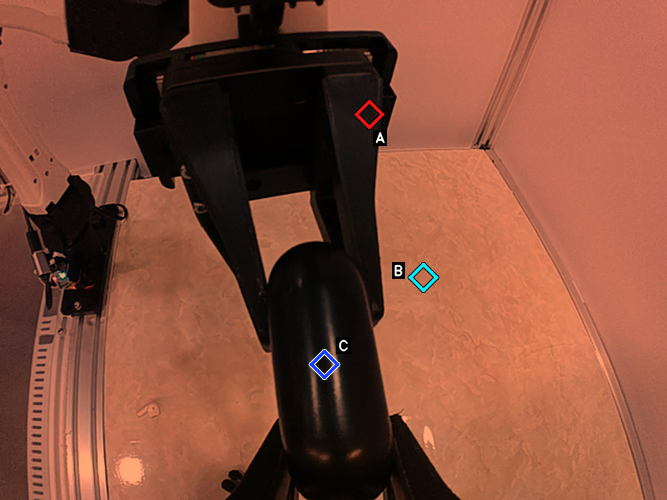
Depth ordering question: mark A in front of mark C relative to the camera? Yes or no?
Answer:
No
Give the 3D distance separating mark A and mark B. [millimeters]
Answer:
419
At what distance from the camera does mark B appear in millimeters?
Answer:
497
